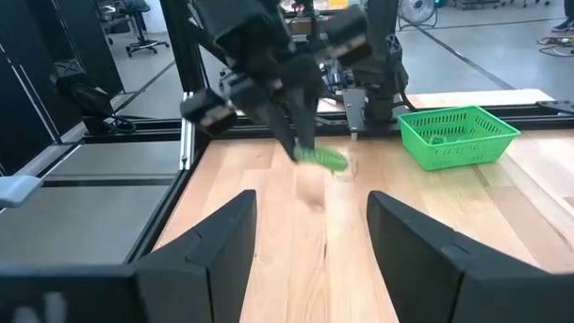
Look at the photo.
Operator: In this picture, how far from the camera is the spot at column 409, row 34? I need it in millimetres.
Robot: 4434 mm or so.
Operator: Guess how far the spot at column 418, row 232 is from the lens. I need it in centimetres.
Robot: The depth is 7.4 cm.
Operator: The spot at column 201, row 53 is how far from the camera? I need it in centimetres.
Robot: About 61.7 cm.
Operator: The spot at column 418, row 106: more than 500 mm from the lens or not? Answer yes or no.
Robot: Yes
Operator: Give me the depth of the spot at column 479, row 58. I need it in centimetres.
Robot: The depth is 335.6 cm.
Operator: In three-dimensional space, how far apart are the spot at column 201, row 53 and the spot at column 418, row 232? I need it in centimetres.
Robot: Best guess: 62.8 cm.
